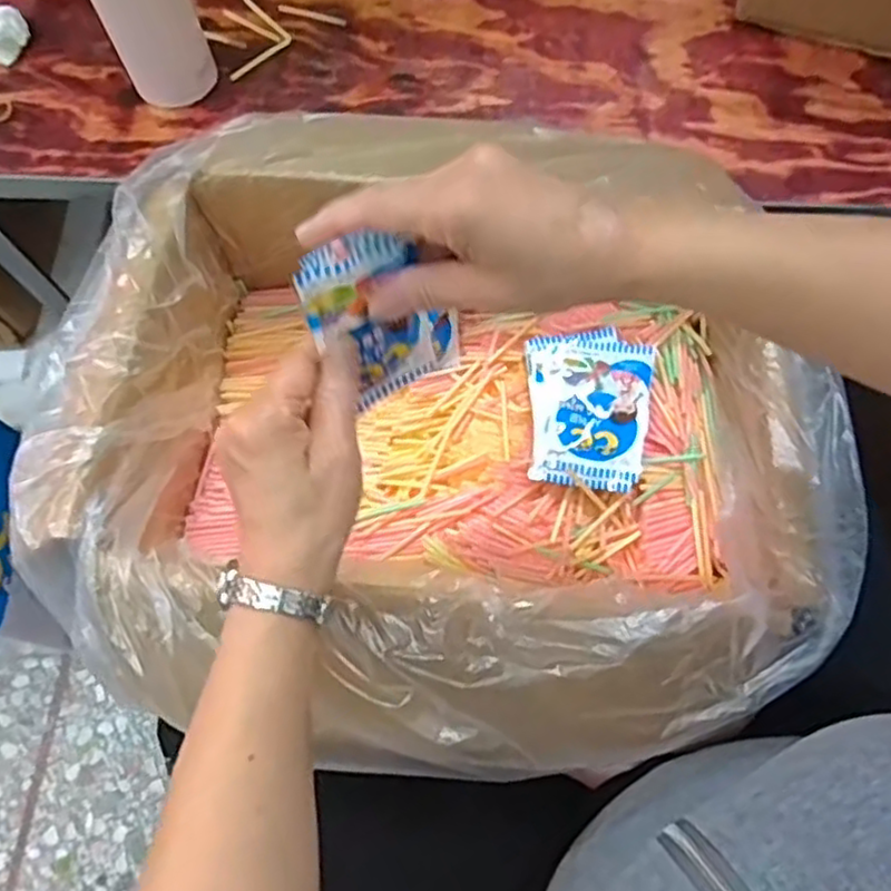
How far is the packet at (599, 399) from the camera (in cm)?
54.0
